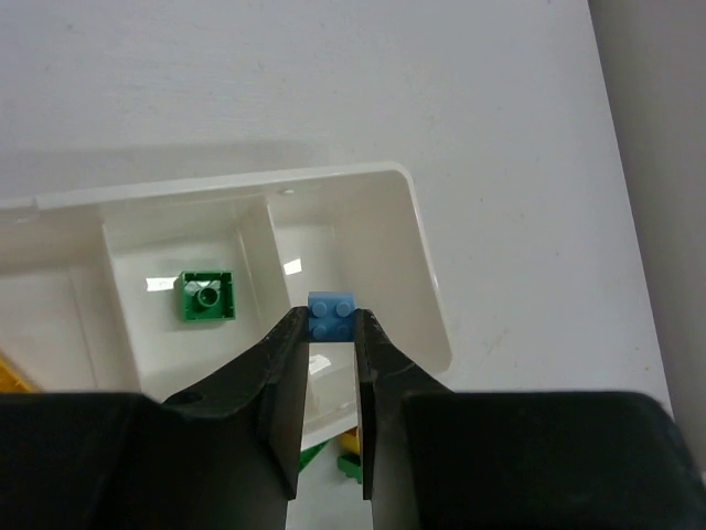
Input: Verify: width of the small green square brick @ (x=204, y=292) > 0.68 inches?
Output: yes
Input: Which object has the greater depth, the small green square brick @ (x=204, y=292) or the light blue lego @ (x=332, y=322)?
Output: My answer is the small green square brick.
